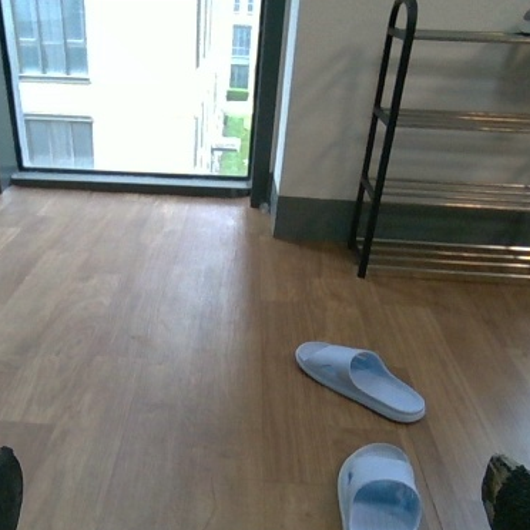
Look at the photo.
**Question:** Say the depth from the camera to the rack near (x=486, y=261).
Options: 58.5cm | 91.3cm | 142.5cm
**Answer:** 142.5cm

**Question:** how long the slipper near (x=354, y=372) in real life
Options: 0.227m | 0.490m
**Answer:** 0.227m

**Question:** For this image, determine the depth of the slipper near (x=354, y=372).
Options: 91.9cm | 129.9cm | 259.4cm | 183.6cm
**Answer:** 91.9cm

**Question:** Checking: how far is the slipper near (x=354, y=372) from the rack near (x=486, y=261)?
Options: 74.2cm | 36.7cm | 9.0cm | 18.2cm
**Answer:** 74.2cm

